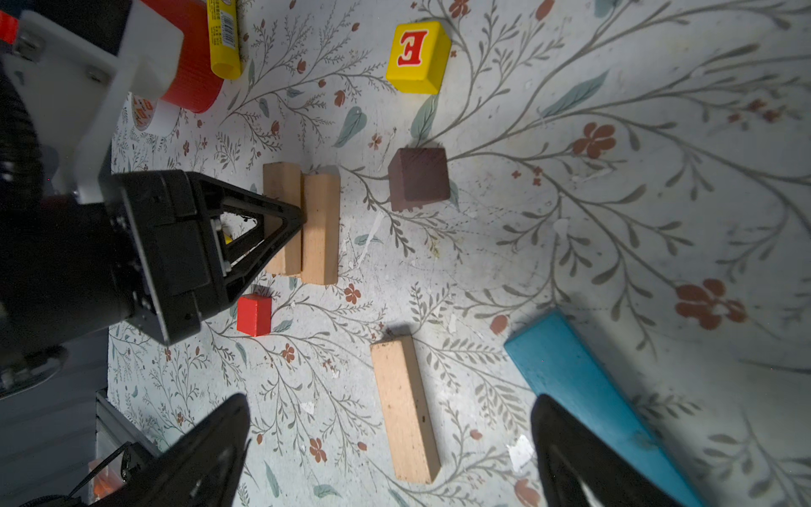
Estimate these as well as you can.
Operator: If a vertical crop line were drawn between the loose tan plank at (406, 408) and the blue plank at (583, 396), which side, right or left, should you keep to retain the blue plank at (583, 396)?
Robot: right
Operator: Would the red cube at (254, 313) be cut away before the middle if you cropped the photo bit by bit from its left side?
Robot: yes
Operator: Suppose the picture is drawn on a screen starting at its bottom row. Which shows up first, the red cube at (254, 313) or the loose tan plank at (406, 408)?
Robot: the loose tan plank
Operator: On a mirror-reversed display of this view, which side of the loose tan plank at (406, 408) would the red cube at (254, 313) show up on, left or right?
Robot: right
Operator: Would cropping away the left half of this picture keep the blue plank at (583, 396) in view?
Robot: yes
